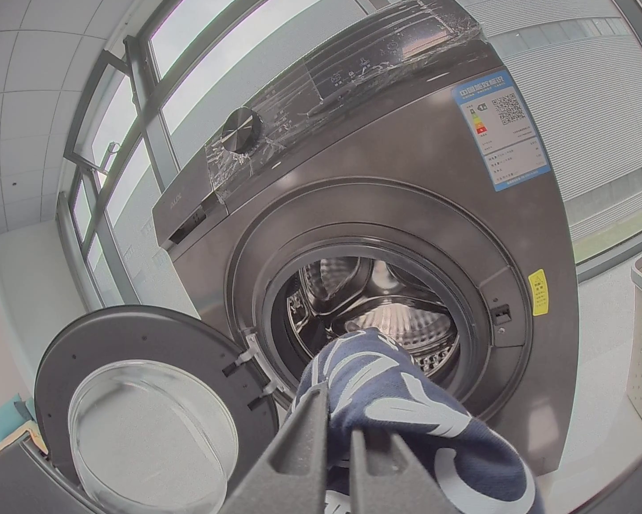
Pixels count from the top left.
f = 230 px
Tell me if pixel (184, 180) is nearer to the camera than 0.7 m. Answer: Yes.
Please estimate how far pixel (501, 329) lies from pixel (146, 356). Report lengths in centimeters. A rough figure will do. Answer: ~50 cm.
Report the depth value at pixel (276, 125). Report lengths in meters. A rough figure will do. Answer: ~0.25 m.
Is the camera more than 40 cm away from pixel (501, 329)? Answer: No.
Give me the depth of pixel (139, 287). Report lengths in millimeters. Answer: ~2027 mm.
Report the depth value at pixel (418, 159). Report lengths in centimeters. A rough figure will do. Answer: ~21 cm.
